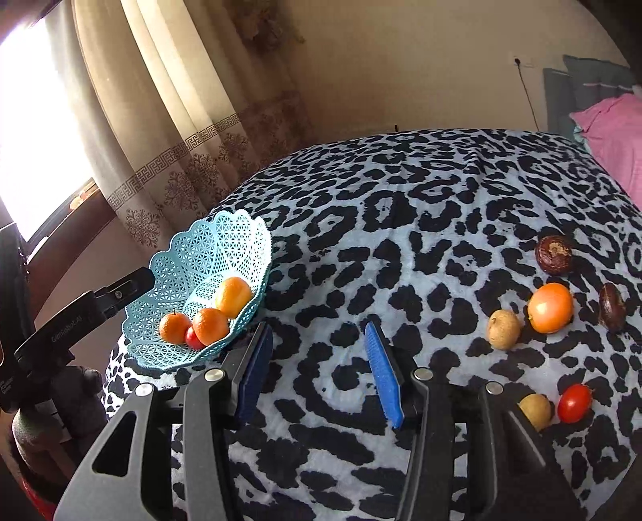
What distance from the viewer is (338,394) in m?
0.164

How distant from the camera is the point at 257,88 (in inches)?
42.05

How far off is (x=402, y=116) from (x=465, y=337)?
5.297 ft

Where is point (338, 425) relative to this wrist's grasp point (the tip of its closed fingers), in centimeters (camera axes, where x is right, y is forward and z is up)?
(1.3, 1.6, -7.5)

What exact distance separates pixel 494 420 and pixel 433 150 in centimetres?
42.1

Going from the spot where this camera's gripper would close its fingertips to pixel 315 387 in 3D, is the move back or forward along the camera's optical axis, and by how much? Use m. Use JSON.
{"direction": "forward", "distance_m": 0.045}

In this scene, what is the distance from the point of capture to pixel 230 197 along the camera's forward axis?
472 millimetres

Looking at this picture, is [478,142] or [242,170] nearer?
[478,142]

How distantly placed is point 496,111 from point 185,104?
1681mm

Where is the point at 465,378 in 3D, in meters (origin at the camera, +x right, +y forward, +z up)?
(0.102, 0.137, -0.079)

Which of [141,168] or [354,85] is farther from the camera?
[354,85]

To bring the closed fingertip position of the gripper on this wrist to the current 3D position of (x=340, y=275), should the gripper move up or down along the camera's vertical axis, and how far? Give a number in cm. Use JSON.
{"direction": "up", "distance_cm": 2.6}

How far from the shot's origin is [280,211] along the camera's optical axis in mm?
373

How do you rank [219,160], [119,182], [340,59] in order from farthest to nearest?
[340,59], [219,160], [119,182]

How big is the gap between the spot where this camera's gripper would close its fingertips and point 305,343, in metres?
0.082

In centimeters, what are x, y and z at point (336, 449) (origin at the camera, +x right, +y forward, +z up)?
(1.2, 13.2, -12.4)

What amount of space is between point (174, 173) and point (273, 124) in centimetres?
83.3

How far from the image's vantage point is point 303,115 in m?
1.487

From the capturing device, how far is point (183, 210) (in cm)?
69.3

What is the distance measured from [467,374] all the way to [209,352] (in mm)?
197

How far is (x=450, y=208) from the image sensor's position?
0.251 meters

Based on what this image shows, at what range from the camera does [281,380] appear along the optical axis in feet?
0.610

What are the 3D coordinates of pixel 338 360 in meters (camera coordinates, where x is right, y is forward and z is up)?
(0.016, 0.183, -0.075)

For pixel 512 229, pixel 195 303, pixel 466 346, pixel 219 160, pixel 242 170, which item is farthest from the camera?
pixel 242 170

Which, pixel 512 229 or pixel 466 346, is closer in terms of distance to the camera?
pixel 466 346

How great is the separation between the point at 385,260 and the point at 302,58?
1669 millimetres

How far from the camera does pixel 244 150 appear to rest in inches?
40.04
